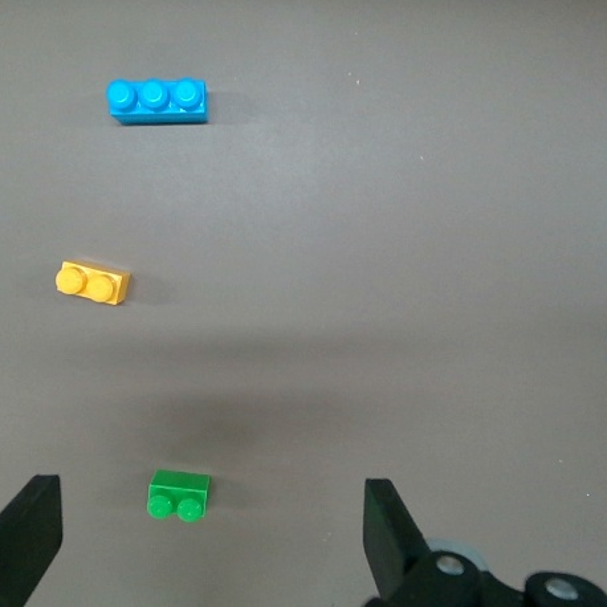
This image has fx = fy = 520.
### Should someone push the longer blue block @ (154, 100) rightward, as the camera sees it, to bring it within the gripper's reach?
yes

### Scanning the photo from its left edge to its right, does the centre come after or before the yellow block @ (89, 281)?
after

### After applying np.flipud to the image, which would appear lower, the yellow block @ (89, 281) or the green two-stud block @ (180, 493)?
the yellow block

